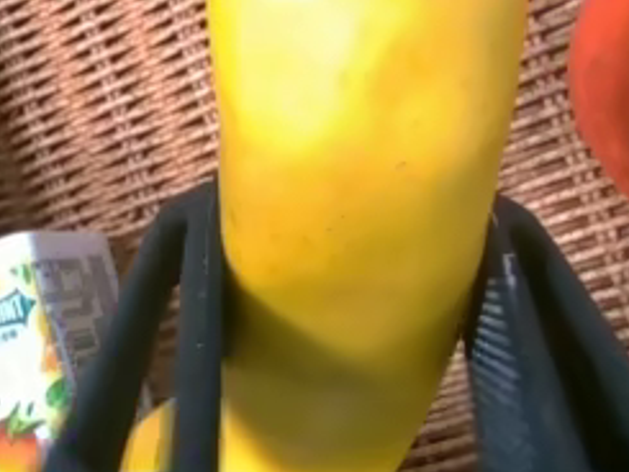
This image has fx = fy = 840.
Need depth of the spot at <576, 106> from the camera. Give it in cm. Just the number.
17.9
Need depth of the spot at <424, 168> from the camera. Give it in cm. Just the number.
9.2
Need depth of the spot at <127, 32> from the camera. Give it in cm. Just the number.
24.8
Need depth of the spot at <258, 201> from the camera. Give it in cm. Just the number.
10.0
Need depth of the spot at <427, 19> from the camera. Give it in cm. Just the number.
8.2
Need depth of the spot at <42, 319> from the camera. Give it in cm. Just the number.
20.6
